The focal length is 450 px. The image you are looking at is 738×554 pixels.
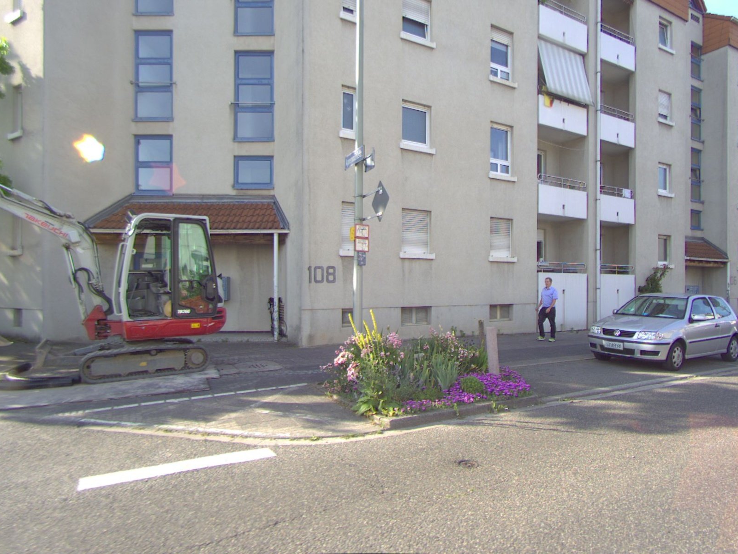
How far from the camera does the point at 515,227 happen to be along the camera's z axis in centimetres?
1402

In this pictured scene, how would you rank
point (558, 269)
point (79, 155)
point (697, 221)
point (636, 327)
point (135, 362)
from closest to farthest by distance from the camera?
point (135, 362)
point (636, 327)
point (79, 155)
point (558, 269)
point (697, 221)

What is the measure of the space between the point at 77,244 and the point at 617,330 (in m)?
9.67

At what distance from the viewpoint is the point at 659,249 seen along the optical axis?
18.2m

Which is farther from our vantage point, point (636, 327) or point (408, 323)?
point (408, 323)

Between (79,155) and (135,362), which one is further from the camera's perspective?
(79,155)

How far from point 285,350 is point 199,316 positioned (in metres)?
2.81

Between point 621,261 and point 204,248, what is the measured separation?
15479mm

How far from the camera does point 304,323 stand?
34.7 ft

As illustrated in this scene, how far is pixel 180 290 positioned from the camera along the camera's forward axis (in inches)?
293

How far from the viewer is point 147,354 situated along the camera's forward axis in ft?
24.5

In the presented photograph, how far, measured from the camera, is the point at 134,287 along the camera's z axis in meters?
7.77

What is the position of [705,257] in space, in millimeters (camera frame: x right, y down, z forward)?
(15058, -833, 20097)

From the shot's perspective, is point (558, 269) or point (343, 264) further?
point (558, 269)

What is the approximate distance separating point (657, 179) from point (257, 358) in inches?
712

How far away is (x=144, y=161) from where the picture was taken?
1257 centimetres

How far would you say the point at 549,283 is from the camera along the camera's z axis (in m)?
12.3

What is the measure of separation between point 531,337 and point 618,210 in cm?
745

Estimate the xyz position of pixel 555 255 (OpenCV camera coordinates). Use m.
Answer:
(6.90, -0.75, 16.70)

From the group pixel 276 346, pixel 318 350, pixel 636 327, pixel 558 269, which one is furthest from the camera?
pixel 558 269

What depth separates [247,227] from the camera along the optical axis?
1135 centimetres

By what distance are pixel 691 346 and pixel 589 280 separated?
7155 mm

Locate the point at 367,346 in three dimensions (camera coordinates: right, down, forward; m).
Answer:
(-0.02, 0.91, 6.12)
